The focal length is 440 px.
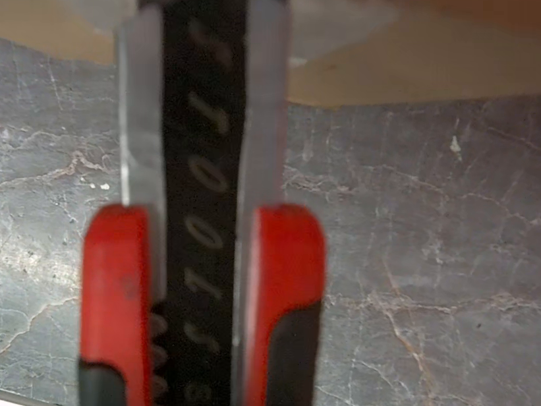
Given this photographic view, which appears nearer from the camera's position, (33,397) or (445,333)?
(33,397)

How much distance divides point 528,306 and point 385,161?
0.111 meters

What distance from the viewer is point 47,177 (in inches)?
7.87

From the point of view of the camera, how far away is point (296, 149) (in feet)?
0.731

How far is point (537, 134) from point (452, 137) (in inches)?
1.64

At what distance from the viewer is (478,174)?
0.243 meters

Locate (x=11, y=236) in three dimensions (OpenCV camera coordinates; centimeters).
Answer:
(-12.9, 1.5, 20.1)

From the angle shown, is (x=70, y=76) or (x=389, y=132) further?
(x=389, y=132)

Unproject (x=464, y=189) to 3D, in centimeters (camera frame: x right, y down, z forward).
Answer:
(9.3, -0.5, 24.3)

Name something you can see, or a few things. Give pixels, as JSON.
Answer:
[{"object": "utility knife", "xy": [202, 333]}]

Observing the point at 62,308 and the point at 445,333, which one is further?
the point at 445,333

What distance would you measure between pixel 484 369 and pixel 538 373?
31 mm

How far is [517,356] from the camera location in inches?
10.52

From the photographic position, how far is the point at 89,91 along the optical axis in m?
0.198

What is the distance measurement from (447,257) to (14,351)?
0.756 ft

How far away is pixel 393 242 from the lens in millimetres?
241

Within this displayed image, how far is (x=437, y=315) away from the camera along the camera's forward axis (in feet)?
0.830

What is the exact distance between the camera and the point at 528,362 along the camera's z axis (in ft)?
0.882
